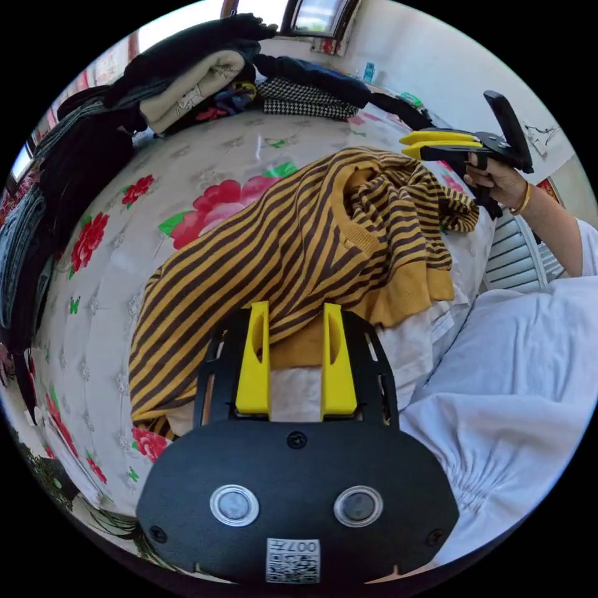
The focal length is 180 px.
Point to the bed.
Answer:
[100,273]

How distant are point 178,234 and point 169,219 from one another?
4.3 cm

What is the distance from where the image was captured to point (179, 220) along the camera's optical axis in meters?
0.213

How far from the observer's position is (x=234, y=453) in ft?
0.131

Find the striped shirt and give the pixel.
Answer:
[273, 248]

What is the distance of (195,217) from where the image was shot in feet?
0.711

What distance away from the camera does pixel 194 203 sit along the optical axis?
222mm

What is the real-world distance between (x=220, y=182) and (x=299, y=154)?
0.536 ft

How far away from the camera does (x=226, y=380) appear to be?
0.069 m

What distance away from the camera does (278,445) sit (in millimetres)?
44

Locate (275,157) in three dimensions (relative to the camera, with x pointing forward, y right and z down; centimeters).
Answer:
(26.1, -4.9, -27.2)

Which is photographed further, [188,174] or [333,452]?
[188,174]

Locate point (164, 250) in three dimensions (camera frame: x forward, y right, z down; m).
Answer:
(0.201, -0.198, -0.075)

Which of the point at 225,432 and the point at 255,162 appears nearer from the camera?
the point at 225,432

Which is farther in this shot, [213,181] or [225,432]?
[213,181]

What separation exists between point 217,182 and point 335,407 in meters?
0.336

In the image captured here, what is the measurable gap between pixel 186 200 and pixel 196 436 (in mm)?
316

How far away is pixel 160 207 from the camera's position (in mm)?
213

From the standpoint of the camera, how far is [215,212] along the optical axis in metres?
0.222
